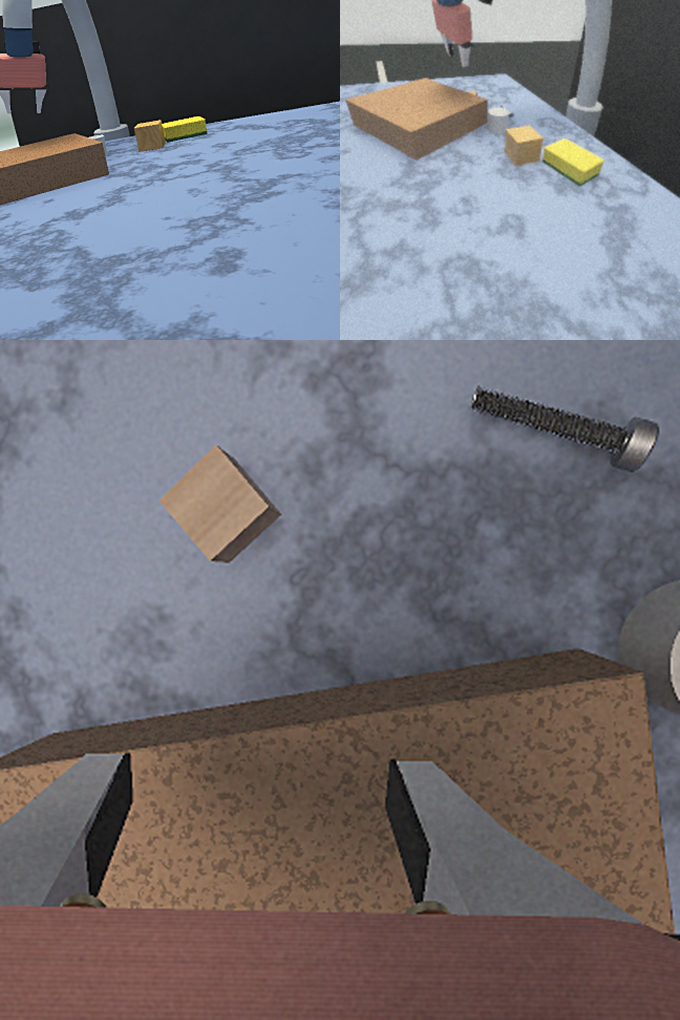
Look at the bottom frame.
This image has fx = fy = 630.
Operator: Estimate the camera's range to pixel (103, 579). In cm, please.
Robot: 23.6 cm
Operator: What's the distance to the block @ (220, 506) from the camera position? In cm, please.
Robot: 20.3 cm
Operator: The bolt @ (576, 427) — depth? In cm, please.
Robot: 20.8 cm
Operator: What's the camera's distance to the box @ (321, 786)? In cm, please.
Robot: 18.2 cm
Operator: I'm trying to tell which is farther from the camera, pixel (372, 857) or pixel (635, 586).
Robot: Pixel (635, 586)
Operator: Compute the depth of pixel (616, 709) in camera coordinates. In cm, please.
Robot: 17.3 cm
